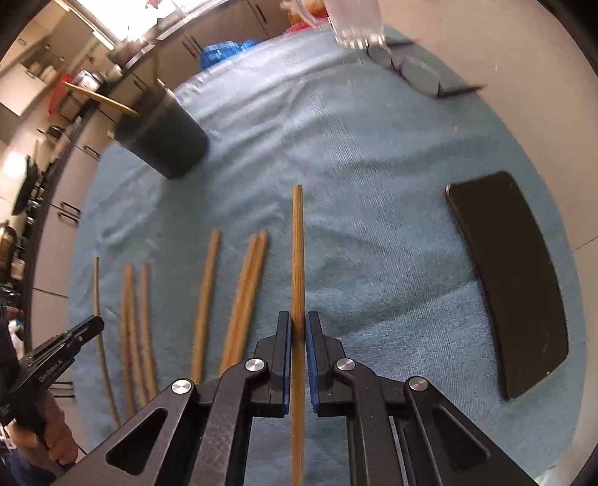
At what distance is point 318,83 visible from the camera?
235mm

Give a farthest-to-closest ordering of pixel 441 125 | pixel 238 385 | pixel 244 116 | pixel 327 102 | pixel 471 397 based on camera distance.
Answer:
1. pixel 244 116
2. pixel 327 102
3. pixel 441 125
4. pixel 471 397
5. pixel 238 385

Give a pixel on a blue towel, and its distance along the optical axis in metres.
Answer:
[376, 153], 0.181 metres

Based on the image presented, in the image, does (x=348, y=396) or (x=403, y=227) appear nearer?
(x=348, y=396)

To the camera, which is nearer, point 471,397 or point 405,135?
point 471,397

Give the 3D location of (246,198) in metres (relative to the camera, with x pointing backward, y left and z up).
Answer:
(-0.205, 0.047, 0.040)

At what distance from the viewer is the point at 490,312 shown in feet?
0.366

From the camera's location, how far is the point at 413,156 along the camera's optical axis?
17.0 centimetres

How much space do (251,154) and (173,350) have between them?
0.667 feet

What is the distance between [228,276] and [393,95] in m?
0.241

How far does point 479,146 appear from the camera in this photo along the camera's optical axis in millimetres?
153

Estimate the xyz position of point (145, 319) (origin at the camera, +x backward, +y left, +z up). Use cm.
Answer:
(-19.5, 15.7, -7.6)

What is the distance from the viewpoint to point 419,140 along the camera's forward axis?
0.173m

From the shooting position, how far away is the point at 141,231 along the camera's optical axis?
244mm

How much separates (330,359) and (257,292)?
0.101 metres

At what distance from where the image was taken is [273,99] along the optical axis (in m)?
0.245

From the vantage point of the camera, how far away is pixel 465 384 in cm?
10.4

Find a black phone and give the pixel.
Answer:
(510, 283)

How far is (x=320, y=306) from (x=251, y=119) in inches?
8.59
